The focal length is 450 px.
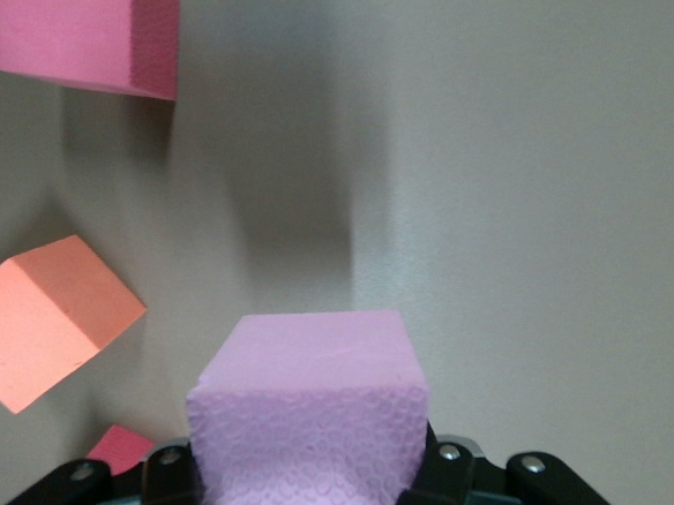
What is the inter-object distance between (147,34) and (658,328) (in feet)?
1.147

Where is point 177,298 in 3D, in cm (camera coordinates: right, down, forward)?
(-9.9, 2.8, 28.0)

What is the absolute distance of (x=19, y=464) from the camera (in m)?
0.303

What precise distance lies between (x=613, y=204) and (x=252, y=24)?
241 mm

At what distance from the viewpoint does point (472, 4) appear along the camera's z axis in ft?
0.803

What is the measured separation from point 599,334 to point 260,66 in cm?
27.3

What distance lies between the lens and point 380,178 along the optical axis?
0.870 feet

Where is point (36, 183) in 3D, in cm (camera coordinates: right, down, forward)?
(-17.6, -4.0, 26.3)

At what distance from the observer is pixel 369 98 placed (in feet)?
0.838

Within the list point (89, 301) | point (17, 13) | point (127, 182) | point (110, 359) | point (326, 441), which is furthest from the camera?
point (110, 359)

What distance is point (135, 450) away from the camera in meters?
0.289

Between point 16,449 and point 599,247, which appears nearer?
point 599,247

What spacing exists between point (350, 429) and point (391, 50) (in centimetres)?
21.2

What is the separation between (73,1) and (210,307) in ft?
0.562

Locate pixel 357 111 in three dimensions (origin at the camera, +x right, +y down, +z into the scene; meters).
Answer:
(0.012, -0.082, 0.257)

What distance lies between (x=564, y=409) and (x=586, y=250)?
11.2 cm

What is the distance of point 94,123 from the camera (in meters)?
0.257

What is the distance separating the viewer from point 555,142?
0.262 metres

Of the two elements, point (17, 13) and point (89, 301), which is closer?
point (17, 13)

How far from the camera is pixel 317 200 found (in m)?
0.268

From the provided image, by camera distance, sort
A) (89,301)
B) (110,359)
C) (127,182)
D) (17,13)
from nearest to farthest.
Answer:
(17,13)
(89,301)
(127,182)
(110,359)

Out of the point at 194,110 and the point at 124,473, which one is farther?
the point at 194,110

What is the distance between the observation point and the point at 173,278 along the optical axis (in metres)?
0.277
